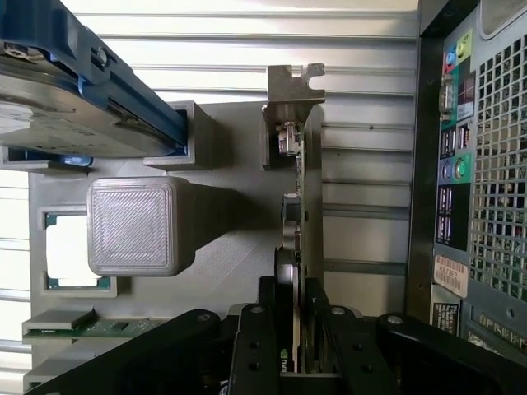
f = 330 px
Measured from the camera, the grey post near x=136, y=226 is 9.1 cm away.
Between the grey fixture near x=230, y=237 and the grey post near x=136, y=226, the distance is 14.2 cm.
From the viewpoint of this photo, the spot at pixel x=516, y=296 is 13.4 cm away.
